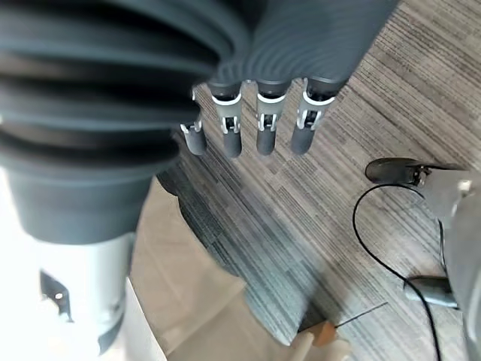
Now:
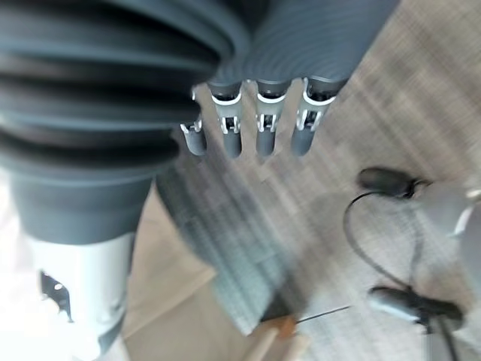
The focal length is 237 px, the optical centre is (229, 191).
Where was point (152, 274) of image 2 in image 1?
[187, 290]
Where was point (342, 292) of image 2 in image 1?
[376, 289]
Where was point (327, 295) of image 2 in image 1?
[361, 294]
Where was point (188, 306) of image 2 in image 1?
[223, 317]
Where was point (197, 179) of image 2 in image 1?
[216, 199]
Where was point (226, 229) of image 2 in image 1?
[251, 242]
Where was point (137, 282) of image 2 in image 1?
[174, 299]
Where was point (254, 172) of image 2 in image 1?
[267, 183]
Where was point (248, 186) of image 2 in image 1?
[264, 197]
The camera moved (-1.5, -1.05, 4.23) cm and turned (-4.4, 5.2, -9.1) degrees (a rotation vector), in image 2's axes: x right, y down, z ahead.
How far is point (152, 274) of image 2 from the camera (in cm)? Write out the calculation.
Match in image 1: (187, 290)
Lens distortion: small
With the camera's turn undone = (187, 290) rotated by (4.4, -5.2, 9.1) degrees = (152, 262)
Shift in y = 262 − 274 = -12 px
Pixels from centre = 262 − 191 = 71 px
Depth = (focal length × move down − pixels from centre × move ahead) / shift = (237 × (-1.05) − 71 × 4.23) / (-12) = (-248.85 − 300.33) / (-12) = -549.18 / (-12) = 45.8 cm
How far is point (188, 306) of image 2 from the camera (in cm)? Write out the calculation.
Match in image 1: (223, 317)
Lens distortion: small
With the camera's turn undone = (223, 317) rotated by (4.4, -5.2, 9.1) degrees = (184, 292)
Shift in y = 292 − 306 = -14 px
Pixels from centre = 292 − 191 = 101 px
Depth = (focal length × move down − pixels from centre × move ahead) / shift = (237 × (-1.05) − 101 × 4.23) / (-14) = (-248.85 − 427.23) / (-14) = -676.08 / (-14) = 48.3 cm
